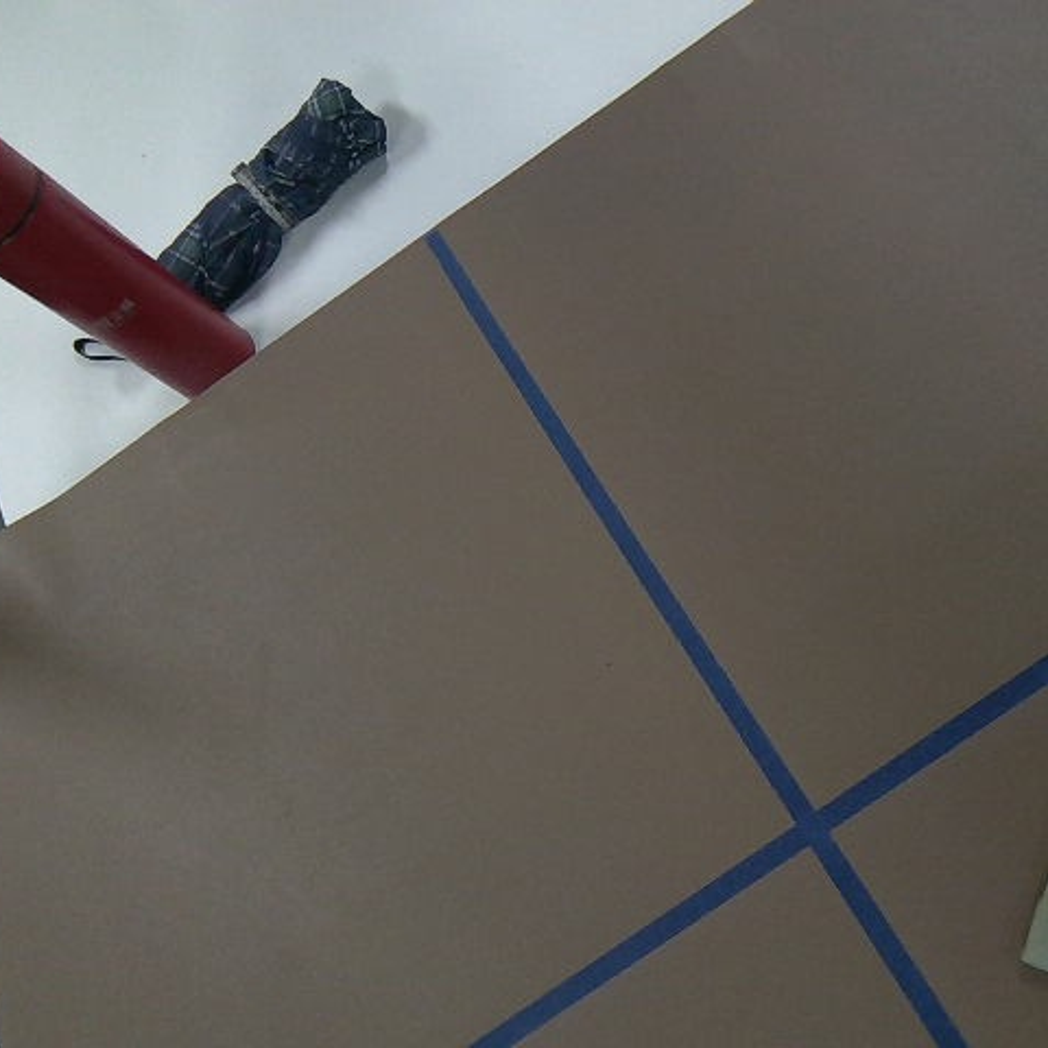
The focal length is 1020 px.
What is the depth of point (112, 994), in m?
0.49
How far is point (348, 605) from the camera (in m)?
0.53
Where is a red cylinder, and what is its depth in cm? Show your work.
Position in the image: (33, 234)
Edges: (55, 310), (117, 231)
Size in the image = sqrt((117 - 55)**2 + (310 - 231)**2) = 100 px
True size ~ 6.3 cm
Depth = focal length * true size / size in the image = 1020 * 6.3 / 100 = 64.3 cm
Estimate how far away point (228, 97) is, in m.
0.85
